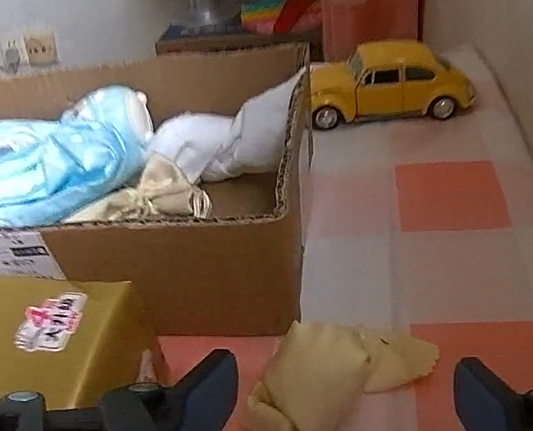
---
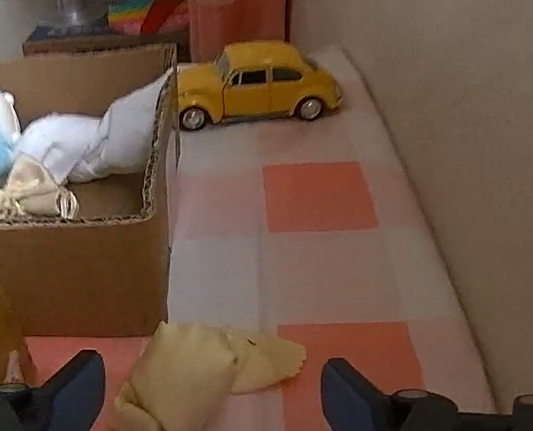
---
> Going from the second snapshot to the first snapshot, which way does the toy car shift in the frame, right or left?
right
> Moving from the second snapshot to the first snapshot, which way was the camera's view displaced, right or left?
left
